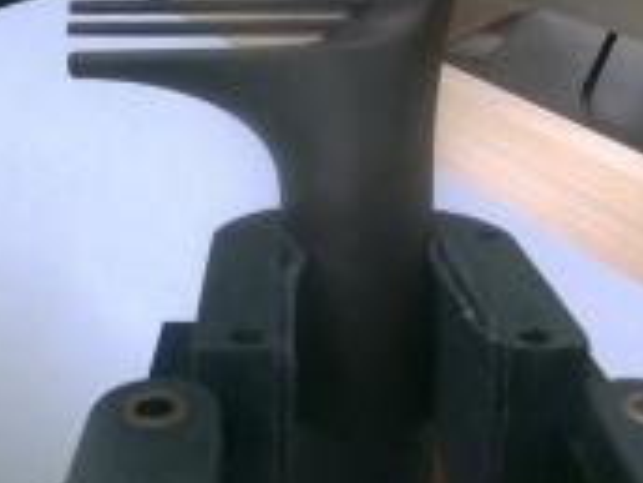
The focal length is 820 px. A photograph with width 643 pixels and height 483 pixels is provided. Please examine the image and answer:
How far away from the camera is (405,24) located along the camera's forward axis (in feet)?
0.268

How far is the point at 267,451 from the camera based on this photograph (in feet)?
0.245

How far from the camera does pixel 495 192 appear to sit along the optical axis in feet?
1.086

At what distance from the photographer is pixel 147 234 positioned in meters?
0.270

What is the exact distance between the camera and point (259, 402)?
0.244 ft

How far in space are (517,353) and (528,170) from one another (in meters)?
0.284

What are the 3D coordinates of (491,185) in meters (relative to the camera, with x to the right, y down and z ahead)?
(0.069, -0.023, 0.334)

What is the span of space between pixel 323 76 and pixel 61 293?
18.6cm

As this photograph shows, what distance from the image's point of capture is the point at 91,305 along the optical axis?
0.797 feet

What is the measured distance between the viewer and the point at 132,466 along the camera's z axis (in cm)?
6.2

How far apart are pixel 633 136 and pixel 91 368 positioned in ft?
5.278

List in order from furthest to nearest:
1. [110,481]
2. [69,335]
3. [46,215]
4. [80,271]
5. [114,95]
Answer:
[114,95] → [46,215] → [80,271] → [69,335] → [110,481]

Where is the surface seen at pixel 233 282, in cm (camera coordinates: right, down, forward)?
(-0.9, 0.4, 8.5)

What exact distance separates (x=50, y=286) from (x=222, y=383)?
19.1cm

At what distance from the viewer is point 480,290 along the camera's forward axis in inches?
3.25

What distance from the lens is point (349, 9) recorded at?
8.3 cm

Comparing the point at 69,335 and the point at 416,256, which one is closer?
the point at 416,256

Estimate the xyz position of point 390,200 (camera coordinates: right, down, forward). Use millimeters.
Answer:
(7, -4, 86)

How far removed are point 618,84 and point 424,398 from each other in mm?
1878

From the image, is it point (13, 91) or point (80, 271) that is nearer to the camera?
point (80, 271)

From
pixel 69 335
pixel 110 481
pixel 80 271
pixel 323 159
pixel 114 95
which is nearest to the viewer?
pixel 110 481

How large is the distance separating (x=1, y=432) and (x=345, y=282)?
0.496 ft

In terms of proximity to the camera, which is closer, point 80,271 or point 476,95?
point 80,271
